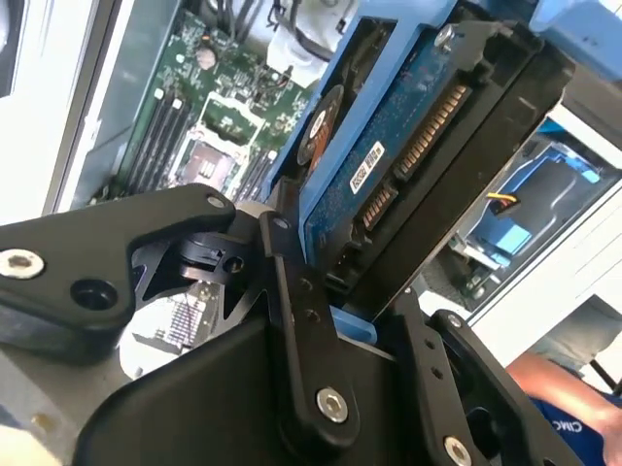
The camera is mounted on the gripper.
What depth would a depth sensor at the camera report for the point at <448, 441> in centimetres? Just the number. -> 7.1
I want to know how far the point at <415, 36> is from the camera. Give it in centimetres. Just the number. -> 10.4
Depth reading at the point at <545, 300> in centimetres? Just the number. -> 61.4
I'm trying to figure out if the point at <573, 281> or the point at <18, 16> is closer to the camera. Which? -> point at <18, 16>
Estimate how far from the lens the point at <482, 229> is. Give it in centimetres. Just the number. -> 38.8
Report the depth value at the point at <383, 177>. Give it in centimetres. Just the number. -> 9.7
